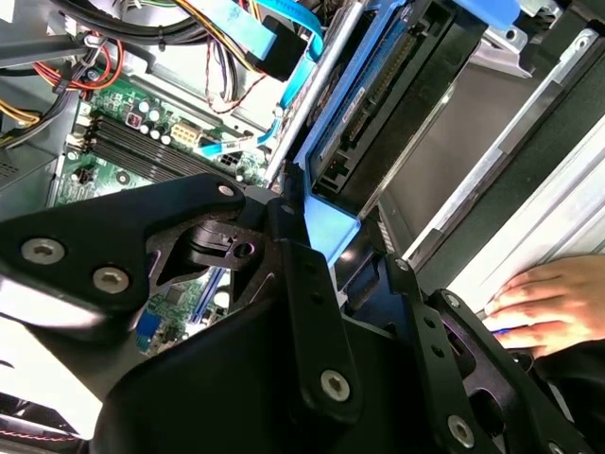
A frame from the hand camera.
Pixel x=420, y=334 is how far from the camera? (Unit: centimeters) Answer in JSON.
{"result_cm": 8.8}
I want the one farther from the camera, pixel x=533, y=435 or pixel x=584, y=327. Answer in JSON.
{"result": "pixel x=584, y=327"}
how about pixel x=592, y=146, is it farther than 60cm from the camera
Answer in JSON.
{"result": false}
